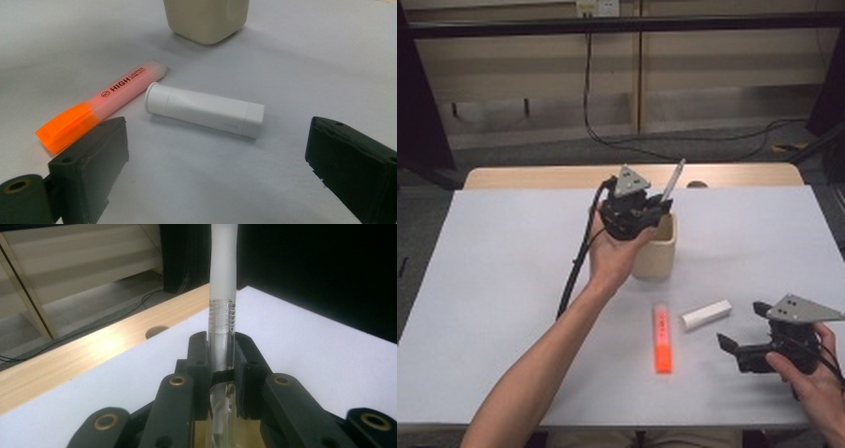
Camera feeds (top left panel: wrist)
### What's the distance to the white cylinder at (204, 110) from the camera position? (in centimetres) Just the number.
14.6

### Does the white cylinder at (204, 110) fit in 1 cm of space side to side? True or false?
false

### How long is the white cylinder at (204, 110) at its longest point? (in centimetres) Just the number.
8.6

